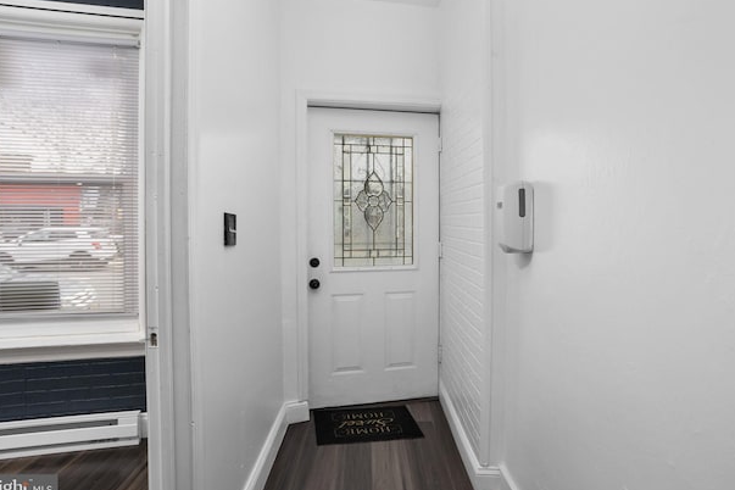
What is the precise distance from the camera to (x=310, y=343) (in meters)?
2.35

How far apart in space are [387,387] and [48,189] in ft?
7.47

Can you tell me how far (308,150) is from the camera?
2323mm

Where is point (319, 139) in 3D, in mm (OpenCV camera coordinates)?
(-307, -678, 2333)

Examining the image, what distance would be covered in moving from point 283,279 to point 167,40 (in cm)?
144

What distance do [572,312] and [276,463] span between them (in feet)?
5.23

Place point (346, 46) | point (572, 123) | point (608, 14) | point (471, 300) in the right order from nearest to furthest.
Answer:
point (608, 14) < point (572, 123) < point (471, 300) < point (346, 46)

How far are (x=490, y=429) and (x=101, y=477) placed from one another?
185 centimetres

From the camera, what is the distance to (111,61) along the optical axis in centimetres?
197

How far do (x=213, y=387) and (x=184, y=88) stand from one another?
3.06 ft

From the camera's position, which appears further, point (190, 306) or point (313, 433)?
point (313, 433)

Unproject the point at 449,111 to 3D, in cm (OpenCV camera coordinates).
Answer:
(49, -81, 220)

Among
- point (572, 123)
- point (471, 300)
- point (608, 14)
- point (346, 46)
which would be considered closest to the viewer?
point (608, 14)

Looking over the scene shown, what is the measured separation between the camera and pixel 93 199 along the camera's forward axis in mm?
1965

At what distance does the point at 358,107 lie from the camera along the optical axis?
2347 mm

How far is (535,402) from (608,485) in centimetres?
38

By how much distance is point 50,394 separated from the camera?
6.42 ft

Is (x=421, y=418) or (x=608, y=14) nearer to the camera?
(x=608, y=14)

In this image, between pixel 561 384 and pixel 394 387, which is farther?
pixel 394 387

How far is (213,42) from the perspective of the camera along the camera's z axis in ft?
3.99

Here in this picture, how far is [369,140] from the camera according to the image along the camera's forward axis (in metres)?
2.41

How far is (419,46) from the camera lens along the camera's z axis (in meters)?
2.35

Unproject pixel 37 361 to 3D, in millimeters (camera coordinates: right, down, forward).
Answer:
(-1721, 606, 1881)
